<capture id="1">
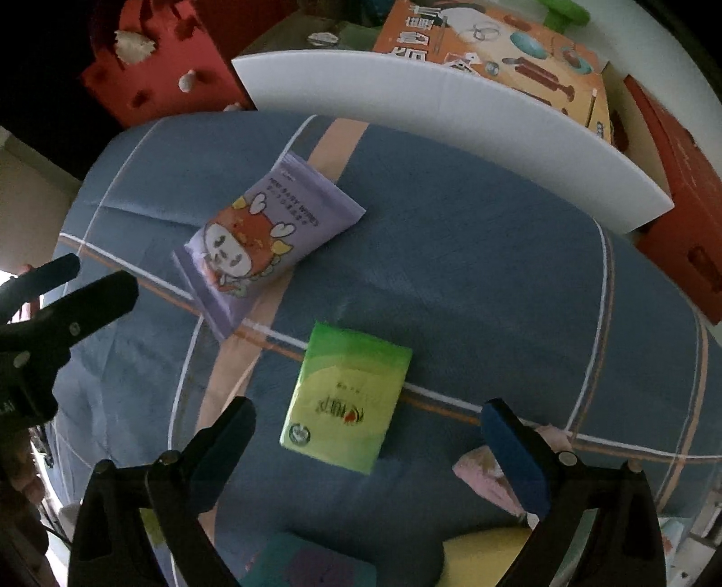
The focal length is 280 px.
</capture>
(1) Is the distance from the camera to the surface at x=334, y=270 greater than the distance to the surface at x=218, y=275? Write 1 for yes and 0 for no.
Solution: 1
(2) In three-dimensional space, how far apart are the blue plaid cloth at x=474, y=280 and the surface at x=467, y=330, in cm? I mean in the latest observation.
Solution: 2.8
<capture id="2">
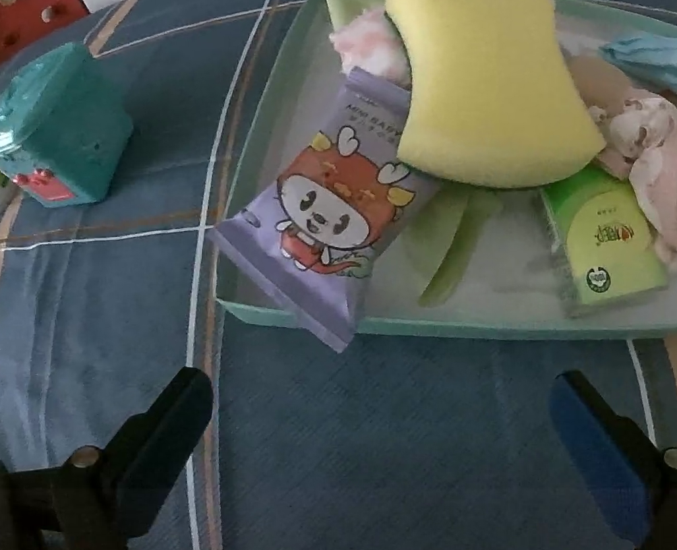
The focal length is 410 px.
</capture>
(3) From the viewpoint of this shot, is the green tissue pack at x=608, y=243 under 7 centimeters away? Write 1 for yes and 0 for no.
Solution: 0
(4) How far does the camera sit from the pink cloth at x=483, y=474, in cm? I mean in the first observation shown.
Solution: 10.9
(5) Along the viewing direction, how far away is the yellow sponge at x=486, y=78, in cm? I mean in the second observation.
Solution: 11.9
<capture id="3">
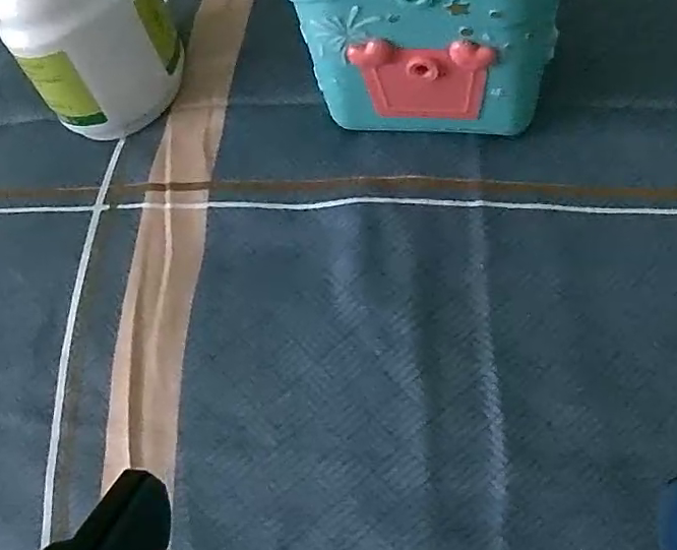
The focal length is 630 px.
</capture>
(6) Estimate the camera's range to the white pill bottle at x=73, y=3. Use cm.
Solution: 17.4
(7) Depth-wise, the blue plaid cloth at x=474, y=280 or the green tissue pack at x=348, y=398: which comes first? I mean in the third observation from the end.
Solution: green tissue pack
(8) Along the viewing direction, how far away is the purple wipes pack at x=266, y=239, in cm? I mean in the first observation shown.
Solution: 12.8
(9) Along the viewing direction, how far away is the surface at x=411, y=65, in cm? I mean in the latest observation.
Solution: 17.0
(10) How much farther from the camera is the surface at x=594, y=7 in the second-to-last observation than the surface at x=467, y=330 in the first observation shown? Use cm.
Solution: 5.7
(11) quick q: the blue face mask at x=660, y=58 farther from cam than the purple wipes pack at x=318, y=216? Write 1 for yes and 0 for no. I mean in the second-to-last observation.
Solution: 1
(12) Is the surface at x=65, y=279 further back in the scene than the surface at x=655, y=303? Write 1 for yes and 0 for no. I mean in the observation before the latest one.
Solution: 1
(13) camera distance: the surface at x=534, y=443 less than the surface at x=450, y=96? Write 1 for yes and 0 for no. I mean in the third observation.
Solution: 1
